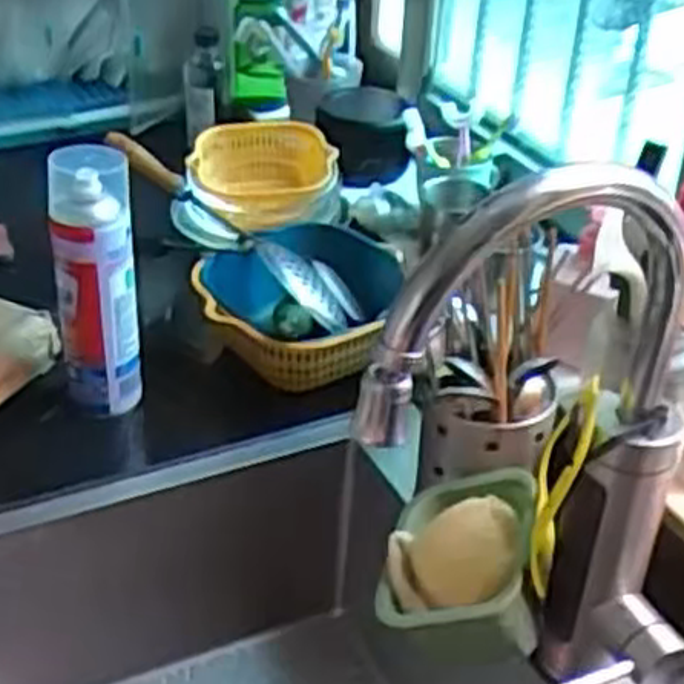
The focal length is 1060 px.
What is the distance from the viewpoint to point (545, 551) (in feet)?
2.246

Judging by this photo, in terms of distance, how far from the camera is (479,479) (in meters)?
0.766

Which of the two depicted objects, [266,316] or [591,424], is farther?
[266,316]

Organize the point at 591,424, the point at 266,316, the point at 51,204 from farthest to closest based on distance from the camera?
the point at 266,316, the point at 51,204, the point at 591,424

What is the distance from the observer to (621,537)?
65.5 centimetres

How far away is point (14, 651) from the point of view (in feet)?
3.289

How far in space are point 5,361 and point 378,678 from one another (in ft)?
1.433

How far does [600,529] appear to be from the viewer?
2.162ft

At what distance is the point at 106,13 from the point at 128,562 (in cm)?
69.2

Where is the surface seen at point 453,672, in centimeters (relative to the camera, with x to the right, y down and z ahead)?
(10.9, 32.7, 107.1)

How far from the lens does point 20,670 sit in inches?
39.35

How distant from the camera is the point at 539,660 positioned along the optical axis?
0.713m

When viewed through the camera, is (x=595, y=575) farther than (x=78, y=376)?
No

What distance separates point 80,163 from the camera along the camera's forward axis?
82.7cm

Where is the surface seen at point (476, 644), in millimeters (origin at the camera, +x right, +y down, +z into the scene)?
(84, 191, 684)

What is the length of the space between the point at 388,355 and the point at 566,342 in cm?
41.6

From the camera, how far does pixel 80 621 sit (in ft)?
3.341

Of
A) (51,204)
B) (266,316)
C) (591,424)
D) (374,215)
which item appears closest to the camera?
(591,424)

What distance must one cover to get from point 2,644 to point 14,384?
0.274 m

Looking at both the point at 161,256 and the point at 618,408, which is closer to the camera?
the point at 618,408

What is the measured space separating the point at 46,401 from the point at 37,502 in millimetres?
126

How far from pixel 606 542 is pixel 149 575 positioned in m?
0.513

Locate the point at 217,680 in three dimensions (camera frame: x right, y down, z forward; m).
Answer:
(-0.113, 0.304, 0.962)
